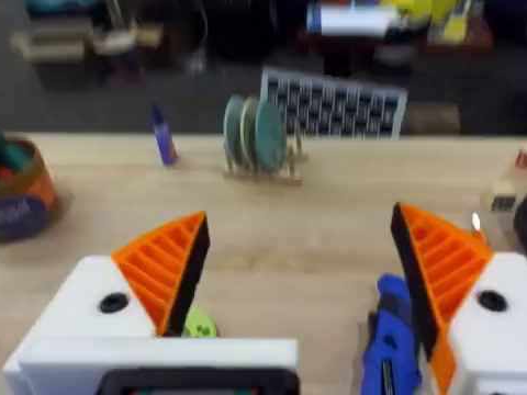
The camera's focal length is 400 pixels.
(1) Along whichever side is longest, how long is the disc at pixel (270, 142)? Use a full sentence.
Solution: The estimated length of the disc at pixel (270, 142) is 105 mm.
